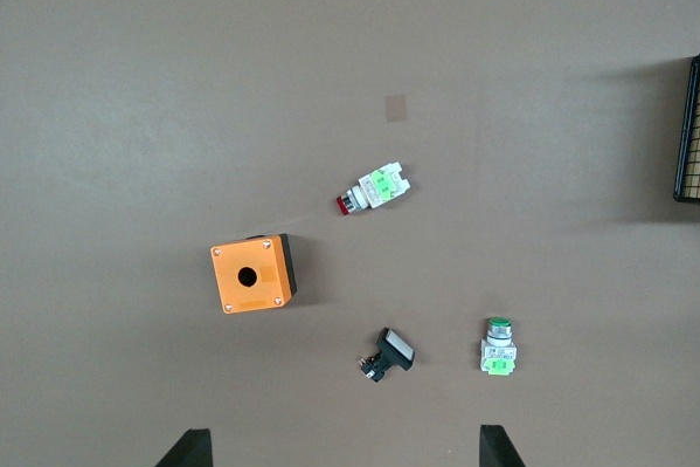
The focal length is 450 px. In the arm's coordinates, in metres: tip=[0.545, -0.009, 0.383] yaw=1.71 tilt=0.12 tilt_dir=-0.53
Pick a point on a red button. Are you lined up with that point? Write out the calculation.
Red button: at (374, 190)
Going straight down, the gripper lands at: (393, 256)
Gap right in the image ≈ -0.019 m
Gap up in the image ≈ 0.079 m
Image right, in the arm's axes = (cos(yaw), sin(yaw)) = (cos(1.71), sin(1.71)) = (-0.139, 0.990)
Image up, in the arm's axes = (-sin(yaw), cos(yaw)) = (-0.990, -0.139)
Move = gap right · image right + gap up · image up = -0.019 · (-0.139, 0.990) + 0.079 · (-0.990, -0.139) = (-0.076, -0.030) m
New position = tip + move = (0.545, -0.009) + (-0.076, -0.030) = (0.469, -0.039) m
Length of the move = √((-0.076)² + (-0.030)²) = 0.082 m
Lined up (within 0.02 m)? 0.082 ≥ 0.02, so no
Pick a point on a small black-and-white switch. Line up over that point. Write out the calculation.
Small black-and-white switch: at (393, 355)
Going straight down, the gripper lands at: (393, 256)
Gap right in the image ≈ 0.000 m
Gap up in the image ≈ -0.113 m
Image right, in the arm's axes = (cos(yaw), sin(yaw)) = (cos(1.71), sin(1.71)) = (-0.139, 0.990)
Image up, in the arm's axes = (-sin(yaw), cos(yaw)) = (-0.990, -0.139)
Move = gap right · image right + gap up · image up = 0.000 · (-0.139, 0.990) + (-0.113) · (-0.990, -0.139) = (0.112, 0.016) m
New position = tip + move = (0.545, -0.009) + (0.112, 0.016) = (0.657, 0.007) m
Length of the move = √(0.112² + 0.016²) = 0.113 m
Already lined up (within 0.02 m)? 0.113 ≥ 0.02, so no
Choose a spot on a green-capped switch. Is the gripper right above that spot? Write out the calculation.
Green-capped switch: at (497, 347)
Going straight down, the gripper lands at: (393, 256)
Gap right in the image ≈ 0.122 m
Gap up in the image ≈ -0.104 m
Image right, in the arm's axes = (cos(yaw), sin(yaw)) = (cos(1.71), sin(1.71)) = (-0.139, 0.990)
Image up, in the arm's axes = (-sin(yaw), cos(yaw)) = (-0.990, -0.139)
Move = gap right · image right + gap up · image up = 0.122 · (-0.139, 0.990) + (-0.104) · (-0.990, -0.139) = (0.086, 0.135) m
New position = tip + move = (0.545, -0.009) + (0.086, 0.135) = (0.631, 0.126) m
Length of the move = √(0.086² + 0.135²) = 0.160 m
Lined up (within 0.02 m)? 0.160 ≥ 0.02, so no
